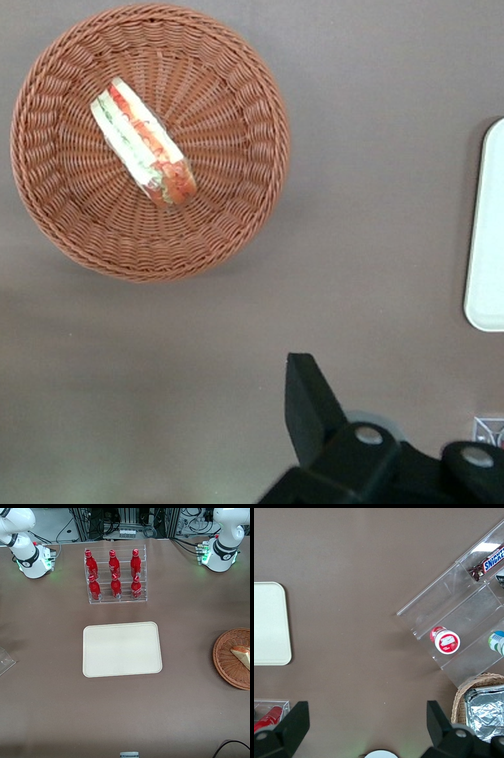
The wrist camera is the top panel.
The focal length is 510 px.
<question>How far ahead, along the approach direction, is the basket at (60, 87) from the gripper fingers?</question>
<answer>Approx. 16.2 inches.</answer>
<question>Quick one: is the basket at (60, 87) leftward of the tool tip?</question>
<answer>Yes.</answer>
<question>How much reach is still needed along the approach axis to get level with the sandwich at (143, 142)?</question>
<answer>Approx. 12.9 inches.</answer>
<question>As the gripper's camera sees it, which way, up or down, to aim at the basket at (60, 87)?</question>
<answer>Up.</answer>
